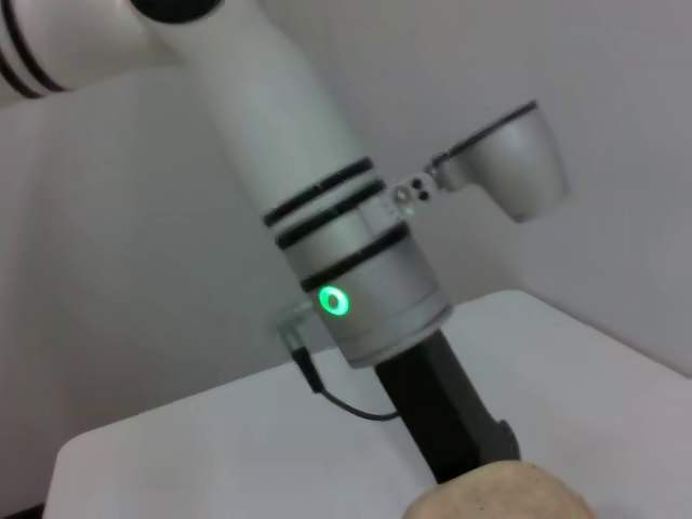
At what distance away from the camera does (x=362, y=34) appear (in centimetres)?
101.4

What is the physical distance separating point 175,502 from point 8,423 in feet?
3.45

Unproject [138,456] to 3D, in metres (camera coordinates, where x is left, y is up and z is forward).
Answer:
(0.226, -0.207, 0.697)

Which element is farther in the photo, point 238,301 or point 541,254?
point 238,301

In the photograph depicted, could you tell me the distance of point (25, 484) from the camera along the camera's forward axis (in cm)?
158.1

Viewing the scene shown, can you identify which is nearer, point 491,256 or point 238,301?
point 491,256

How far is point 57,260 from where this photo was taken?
126.6cm

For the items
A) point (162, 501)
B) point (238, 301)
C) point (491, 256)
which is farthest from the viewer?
point (238, 301)

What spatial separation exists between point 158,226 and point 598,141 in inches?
33.12

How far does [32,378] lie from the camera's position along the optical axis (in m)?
1.40

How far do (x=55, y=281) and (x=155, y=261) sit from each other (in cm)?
20.2

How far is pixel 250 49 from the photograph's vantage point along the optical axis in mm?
319

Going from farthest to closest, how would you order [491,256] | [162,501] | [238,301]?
1. [238,301]
2. [491,256]
3. [162,501]

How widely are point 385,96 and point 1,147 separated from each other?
68.3cm

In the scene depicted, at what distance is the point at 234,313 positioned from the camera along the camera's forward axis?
1315 mm

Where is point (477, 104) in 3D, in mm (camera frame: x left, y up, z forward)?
(-155, 196, 820)

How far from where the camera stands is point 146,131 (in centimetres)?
114.8

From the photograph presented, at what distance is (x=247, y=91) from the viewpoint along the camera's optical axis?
1.042 feet

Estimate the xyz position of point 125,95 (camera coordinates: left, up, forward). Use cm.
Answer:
(38.6, 28.1, 112.0)

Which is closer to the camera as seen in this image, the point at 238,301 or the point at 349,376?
the point at 349,376

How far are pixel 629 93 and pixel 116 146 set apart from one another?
871 mm

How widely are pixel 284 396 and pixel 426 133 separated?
435 millimetres

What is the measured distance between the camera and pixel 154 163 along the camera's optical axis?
1.18 meters
